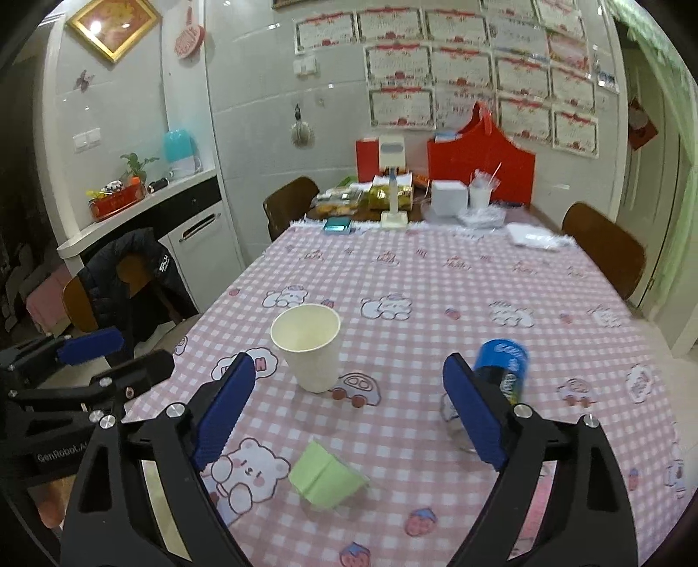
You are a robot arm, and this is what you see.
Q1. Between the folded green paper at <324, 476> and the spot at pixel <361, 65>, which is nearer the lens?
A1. the folded green paper at <324, 476>

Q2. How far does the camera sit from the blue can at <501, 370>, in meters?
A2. 0.223 m

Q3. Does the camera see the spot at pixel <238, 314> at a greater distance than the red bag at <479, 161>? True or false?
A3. false

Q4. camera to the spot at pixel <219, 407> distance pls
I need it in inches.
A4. 3.1 in

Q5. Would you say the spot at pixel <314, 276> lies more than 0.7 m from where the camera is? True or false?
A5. false

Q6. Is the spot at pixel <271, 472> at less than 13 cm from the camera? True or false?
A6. false

